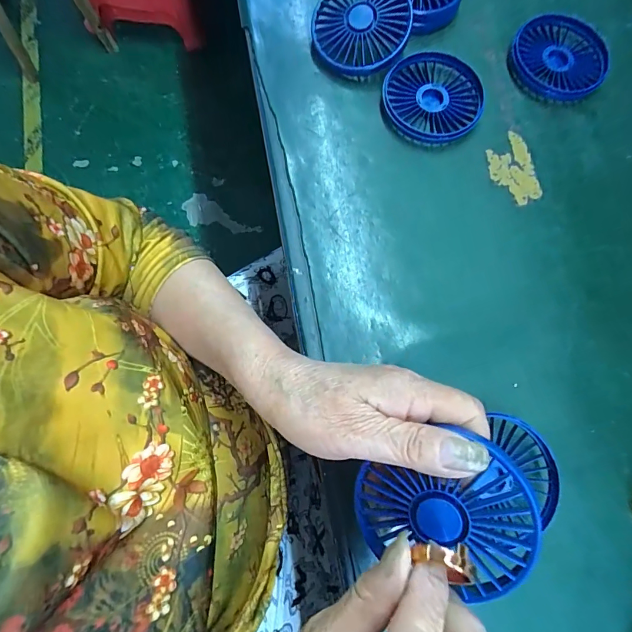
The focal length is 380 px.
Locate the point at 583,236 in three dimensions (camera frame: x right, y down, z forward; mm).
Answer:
(228, -68, 328)

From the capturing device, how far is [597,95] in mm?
366

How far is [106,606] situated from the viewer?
0.187m

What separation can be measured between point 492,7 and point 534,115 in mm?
138

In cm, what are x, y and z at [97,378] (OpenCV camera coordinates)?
(-11.0, 3.1, 19.4)

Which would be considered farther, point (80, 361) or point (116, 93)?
point (116, 93)

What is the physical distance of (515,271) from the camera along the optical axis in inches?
12.43

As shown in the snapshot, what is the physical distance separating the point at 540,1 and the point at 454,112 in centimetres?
18.2

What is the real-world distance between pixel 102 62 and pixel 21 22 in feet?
0.884

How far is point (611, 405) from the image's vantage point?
29.4 cm

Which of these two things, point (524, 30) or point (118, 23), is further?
point (118, 23)

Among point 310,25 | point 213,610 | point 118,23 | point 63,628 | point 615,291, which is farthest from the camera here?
point 118,23

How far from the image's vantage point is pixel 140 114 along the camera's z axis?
1133mm

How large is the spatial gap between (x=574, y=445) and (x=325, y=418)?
0.215 meters

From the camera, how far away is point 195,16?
1136 mm

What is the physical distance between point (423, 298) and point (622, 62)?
329 millimetres

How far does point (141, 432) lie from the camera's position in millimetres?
212

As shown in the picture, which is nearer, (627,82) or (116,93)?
(627,82)

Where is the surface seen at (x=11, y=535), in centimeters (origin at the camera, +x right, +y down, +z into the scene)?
(-12.1, 8.7, 15.2)

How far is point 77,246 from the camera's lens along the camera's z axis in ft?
0.759

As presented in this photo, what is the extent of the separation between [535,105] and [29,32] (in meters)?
1.445

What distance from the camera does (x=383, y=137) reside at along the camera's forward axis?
34.4cm

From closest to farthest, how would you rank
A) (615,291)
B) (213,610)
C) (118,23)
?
1. (213,610)
2. (615,291)
3. (118,23)
